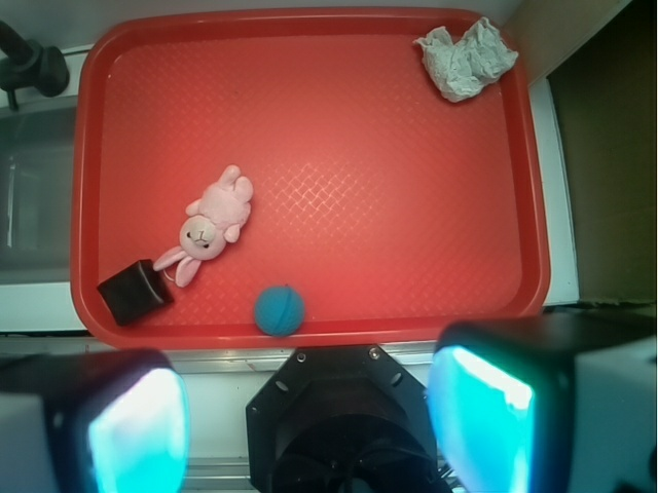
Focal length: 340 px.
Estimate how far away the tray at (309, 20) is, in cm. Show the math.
Real span ≈ 41.7 cm
Opposite edges: (74, 182), (538, 174)
Apparent span = √((538 - 74)² + (182 - 174)²) = 464 px
Distance = focal length · real span / apparent span = 340 · 41.7 / 464 = 30.6 cm
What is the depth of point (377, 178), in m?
0.31
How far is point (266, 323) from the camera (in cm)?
26.2
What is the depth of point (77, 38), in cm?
30.9
